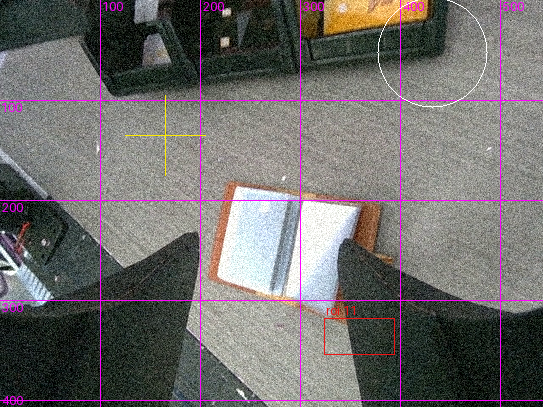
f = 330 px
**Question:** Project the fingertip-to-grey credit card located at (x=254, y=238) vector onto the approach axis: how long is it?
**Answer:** about 0.097 m

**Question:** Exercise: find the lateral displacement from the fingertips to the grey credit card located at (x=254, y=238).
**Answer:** left by 0.015 m

